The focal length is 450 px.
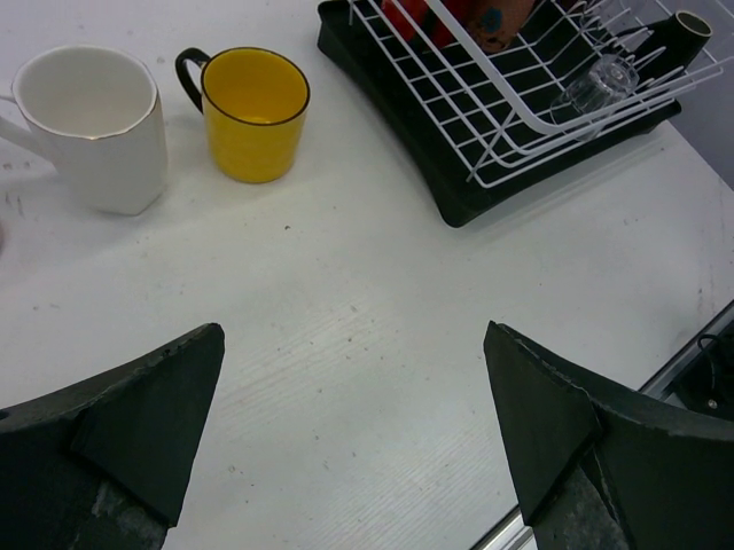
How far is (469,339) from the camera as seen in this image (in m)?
0.419

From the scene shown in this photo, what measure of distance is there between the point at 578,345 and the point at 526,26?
415mm

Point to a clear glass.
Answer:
(604, 78)

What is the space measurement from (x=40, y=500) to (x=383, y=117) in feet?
1.617

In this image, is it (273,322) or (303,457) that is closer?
(303,457)

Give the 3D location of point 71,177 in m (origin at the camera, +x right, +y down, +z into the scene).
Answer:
(-0.216, -0.073, 0.316)

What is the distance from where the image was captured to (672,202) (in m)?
0.591

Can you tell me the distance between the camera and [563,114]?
1.703 ft

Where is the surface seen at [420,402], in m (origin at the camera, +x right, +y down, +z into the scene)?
(0.039, 0.106, 0.382)

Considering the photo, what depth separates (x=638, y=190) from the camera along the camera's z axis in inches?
22.82

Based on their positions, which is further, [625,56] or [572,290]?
[625,56]

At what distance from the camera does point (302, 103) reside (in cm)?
38.6

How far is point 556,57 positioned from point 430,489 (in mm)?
528

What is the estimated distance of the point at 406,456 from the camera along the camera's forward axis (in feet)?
1.181

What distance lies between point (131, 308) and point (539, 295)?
14.98 inches

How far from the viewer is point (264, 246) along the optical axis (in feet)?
1.317

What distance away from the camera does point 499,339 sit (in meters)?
0.134
